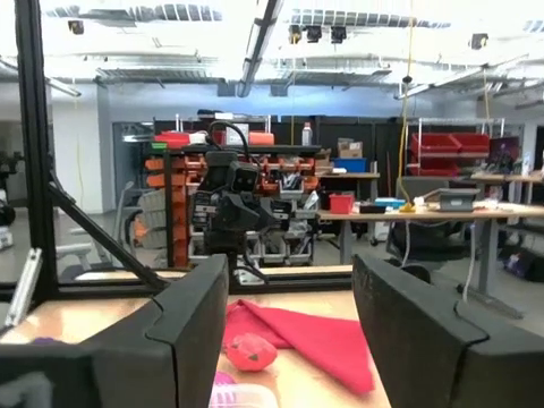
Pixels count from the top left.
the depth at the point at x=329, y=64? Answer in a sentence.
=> The point at x=329, y=64 is at a depth of 514.4 centimeters.
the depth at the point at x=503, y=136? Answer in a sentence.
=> The point at x=503, y=136 is at a depth of 493.0 centimeters.
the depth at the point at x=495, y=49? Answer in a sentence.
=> The point at x=495, y=49 is at a depth of 459.8 centimeters.
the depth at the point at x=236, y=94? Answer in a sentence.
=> The point at x=236, y=94 is at a depth of 539.2 centimeters.
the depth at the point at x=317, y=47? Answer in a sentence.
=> The point at x=317, y=47 is at a depth of 472.9 centimeters.
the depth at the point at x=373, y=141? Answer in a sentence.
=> The point at x=373, y=141 is at a depth of 470.0 centimeters.
